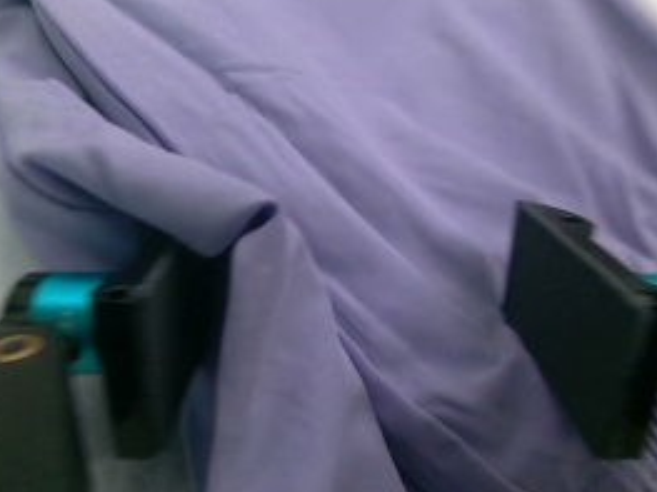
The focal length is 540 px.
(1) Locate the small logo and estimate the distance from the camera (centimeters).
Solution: I don't see the small logo anywhere in the frame.
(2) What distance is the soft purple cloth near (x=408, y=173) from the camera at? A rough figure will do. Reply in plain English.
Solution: About 12 cm.
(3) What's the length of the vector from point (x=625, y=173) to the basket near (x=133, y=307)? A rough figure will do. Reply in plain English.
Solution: I don't see any basket in this image.
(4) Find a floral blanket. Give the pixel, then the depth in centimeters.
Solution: This image doesn't seem to have a floral blanket in it.
